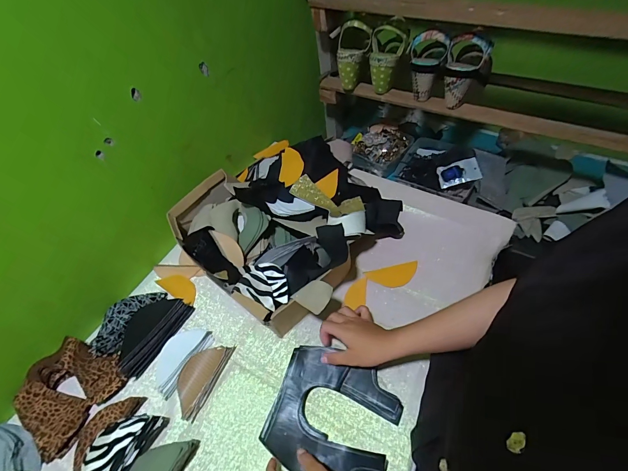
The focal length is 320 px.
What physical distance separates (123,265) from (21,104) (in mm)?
309

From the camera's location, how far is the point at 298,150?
2.294 feet

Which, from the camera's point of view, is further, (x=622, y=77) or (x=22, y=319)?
(x=622, y=77)

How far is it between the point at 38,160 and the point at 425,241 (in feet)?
2.305

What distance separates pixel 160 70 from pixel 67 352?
1.652 ft

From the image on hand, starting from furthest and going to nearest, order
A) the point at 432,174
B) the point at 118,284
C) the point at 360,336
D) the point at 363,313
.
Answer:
the point at 432,174 > the point at 118,284 > the point at 363,313 > the point at 360,336

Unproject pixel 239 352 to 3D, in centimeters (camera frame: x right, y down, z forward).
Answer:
(-13.4, 21.1, 58.4)

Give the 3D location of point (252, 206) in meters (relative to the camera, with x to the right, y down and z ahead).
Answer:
(-0.117, -0.055, 0.616)

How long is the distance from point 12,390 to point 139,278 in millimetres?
256

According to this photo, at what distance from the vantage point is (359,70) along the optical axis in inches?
30.21

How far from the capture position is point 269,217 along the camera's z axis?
2.041 feet

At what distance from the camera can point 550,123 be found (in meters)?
0.636

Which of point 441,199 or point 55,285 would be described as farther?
point 441,199

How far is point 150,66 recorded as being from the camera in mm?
528

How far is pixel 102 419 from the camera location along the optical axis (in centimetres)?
52.0

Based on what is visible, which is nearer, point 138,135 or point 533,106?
point 138,135

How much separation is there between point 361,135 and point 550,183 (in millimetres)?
504

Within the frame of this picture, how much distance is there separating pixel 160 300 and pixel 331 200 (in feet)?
1.276

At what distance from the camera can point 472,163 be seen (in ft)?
2.730

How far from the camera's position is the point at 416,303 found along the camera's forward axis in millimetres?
601

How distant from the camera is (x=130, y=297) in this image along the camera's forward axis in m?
0.640

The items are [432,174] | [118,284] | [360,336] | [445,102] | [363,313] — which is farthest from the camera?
[432,174]

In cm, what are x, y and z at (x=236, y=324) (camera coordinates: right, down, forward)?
(-14.8, 16.9, 61.5)
